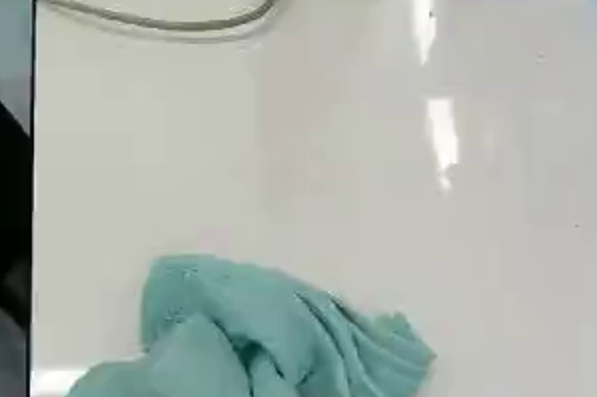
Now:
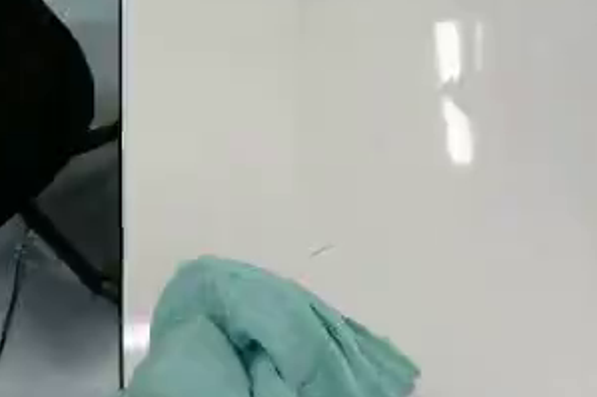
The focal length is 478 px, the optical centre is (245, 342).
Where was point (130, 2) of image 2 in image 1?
[43, 158]
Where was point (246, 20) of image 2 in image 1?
[199, 179]
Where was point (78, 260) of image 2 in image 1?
hidden
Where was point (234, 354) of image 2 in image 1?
moved
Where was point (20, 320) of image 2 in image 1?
out of view
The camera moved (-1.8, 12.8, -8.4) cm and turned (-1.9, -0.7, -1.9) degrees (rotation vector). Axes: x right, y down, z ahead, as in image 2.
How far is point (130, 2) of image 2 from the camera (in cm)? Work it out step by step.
Match in image 1: (43, 158)
Lens distortion: small
With the camera's turn undone = (43, 158) rotated by (1.9, 0.7, 1.9) degrees = (54, 134)
Disparity in y = 134 − 2 = 132 px
Pixels from centre = 134 − 342 = -208 px
Depth = (focal length × move down − pixels from centre × move ahead) ÷ disparity = (478 × 12.8 − (-208) × (-8.4)) ÷ 132 = (6118.4 − 1747.2) ÷ 132 = 4371.2 ÷ 132 = 33.1 cm
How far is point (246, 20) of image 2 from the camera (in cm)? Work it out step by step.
Match in image 1: (199, 179)
Lens distortion: small
With the camera's turn undone = (199, 179) rotated by (1.9, 0.7, 1.9) degrees = (210, 160)
Disparity in y = 160 − 20 = 140 px
Pixels from centre = 160 − 342 = -182 px
Depth = (focal length × move down − pixels from centre × move ahead) ÷ disparity = (478 × 12.8 − (-182) × (-8.4)) ÷ 140 = (6118.4 − 1528.8) ÷ 140 = 4589.6 ÷ 140 = 32.8 cm
